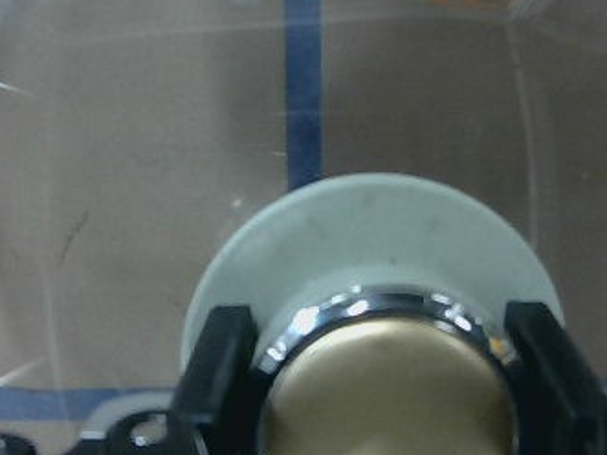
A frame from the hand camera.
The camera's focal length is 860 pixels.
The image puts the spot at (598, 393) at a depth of 12 centimetres.
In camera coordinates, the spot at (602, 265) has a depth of 23 centimetres.
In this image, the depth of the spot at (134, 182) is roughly 23 centimetres.
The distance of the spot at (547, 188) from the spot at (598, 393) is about 11 centimetres.
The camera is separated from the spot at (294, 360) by 13 centimetres.
